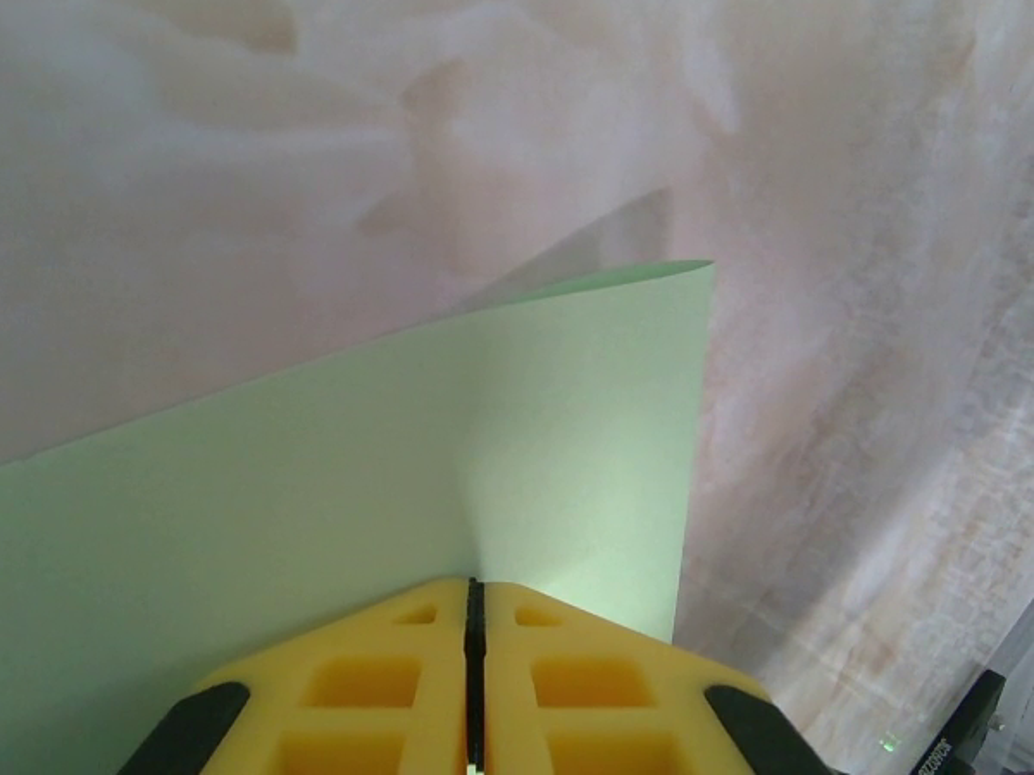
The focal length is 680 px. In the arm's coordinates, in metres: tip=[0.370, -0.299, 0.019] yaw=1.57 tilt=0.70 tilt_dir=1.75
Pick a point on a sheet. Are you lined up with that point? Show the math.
Sheet: pixel (362, 483)
Where the gripper would land if it went straight down: (466, 606)
Gap right in the picture ~ -0.016 m
Gap up in the picture ~ 0.026 m
Picture right, in the arm's axes = (cos(yaw), sin(yaw)) = (cos(1.57), sin(1.57)) = (0.001, 1.000)
Picture up, in the arm's axes = (-sin(yaw), cos(yaw)) = (-1.000, 0.001)
Move = gap right * picture right + gap up * picture up = -0.016 * (0.001, 1.000) + 0.026 * (-1.000, 0.001) = (-0.026, -0.016) m
Target = tip + move = (0.370, -0.299) + (-0.026, -0.016) = (0.344, -0.315) m
Length of the move = sqrt((-0.026)**2 + (-0.016)**2) = 0.031 m
Lined up (within 0.02 m)? 0.031 >= 0.02, so no
